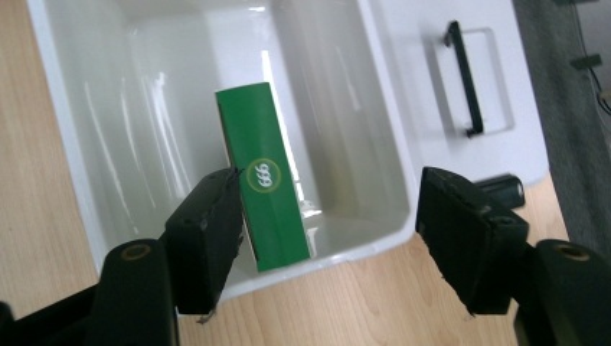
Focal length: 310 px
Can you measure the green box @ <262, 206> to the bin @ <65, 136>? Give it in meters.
Around 0.105 m
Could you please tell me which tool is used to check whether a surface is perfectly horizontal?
A spirit level
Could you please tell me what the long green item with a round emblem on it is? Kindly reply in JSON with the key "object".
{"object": "box"}
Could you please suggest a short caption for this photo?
Gripper above a green box in a white bin
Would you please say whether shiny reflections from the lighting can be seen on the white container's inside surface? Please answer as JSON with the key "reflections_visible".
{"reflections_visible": true}
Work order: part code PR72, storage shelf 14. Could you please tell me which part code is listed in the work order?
The part code listed is PR72.
